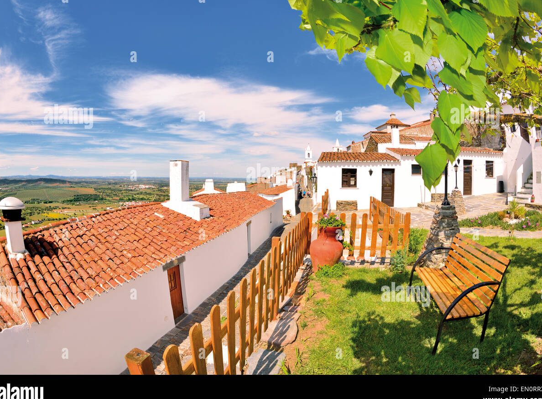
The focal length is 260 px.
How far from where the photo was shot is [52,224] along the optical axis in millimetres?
8078

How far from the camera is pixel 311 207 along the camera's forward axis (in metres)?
26.7

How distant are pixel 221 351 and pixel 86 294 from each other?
4.62m

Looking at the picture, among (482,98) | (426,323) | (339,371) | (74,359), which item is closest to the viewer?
(482,98)

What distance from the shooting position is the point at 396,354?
141 inches

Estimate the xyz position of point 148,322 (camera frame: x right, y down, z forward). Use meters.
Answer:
(-3.45, 3.44, 7.32)

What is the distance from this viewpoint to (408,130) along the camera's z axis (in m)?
32.1

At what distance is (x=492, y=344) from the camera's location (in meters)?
3.59

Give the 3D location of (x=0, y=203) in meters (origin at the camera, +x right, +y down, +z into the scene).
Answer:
(-6.11, 0.09, 5.87)

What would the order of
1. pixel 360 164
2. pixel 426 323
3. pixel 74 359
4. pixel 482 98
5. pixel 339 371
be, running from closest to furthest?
pixel 482 98
pixel 339 371
pixel 426 323
pixel 74 359
pixel 360 164

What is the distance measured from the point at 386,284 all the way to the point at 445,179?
10.0ft

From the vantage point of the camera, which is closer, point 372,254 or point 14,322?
point 14,322

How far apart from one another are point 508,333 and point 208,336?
6306mm

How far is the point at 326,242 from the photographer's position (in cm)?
696

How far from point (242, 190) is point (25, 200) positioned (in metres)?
15.3

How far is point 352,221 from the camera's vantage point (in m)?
7.96

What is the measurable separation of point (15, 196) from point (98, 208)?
4.69 meters

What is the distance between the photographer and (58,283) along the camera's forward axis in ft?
19.3

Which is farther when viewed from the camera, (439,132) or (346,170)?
(346,170)

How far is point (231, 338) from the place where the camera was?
314cm

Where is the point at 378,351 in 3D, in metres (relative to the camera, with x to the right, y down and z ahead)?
(1.51, 2.13, 3.65)

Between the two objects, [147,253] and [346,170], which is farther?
[346,170]

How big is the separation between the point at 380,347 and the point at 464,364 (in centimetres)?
99
